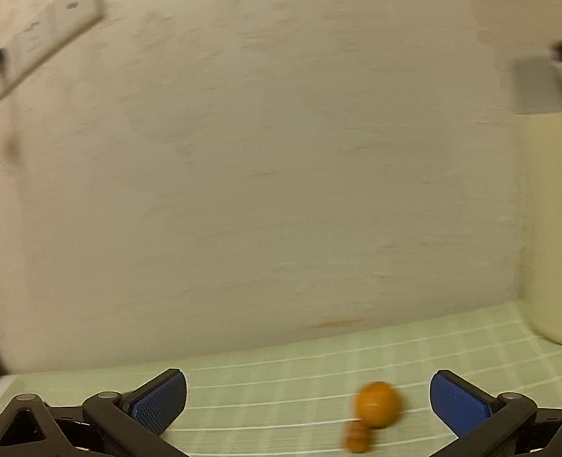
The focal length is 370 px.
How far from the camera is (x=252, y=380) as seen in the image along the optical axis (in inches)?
15.09

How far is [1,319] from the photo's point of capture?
1.961ft

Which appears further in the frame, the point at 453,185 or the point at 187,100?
the point at 187,100

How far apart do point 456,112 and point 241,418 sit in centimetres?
38.3

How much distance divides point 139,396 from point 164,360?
430 millimetres

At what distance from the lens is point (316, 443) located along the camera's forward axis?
26.8 centimetres

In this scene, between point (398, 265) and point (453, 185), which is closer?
point (453, 185)

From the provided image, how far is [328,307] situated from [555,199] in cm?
28.8

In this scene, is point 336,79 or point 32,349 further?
point 32,349

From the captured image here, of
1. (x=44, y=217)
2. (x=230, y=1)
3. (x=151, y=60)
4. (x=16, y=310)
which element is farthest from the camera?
(x=16, y=310)

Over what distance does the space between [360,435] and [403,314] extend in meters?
0.21

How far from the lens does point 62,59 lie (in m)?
0.42

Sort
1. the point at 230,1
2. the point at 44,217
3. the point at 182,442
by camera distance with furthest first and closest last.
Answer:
1. the point at 44,217
2. the point at 230,1
3. the point at 182,442

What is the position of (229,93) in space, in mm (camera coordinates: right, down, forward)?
(-59, -153, 397)

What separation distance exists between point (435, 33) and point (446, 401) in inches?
14.38

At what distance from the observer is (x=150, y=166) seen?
1.447ft

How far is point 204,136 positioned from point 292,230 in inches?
5.91

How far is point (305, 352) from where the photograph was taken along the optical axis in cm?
40.6

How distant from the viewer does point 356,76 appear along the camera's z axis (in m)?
0.36

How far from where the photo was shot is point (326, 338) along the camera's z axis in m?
0.42

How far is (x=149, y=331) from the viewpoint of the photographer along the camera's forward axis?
1.677ft

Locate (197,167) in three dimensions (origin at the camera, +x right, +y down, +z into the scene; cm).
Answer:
(-9.8, -7.3, 42.9)

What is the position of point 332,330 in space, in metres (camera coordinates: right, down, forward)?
(0.064, 0.126, 0.447)
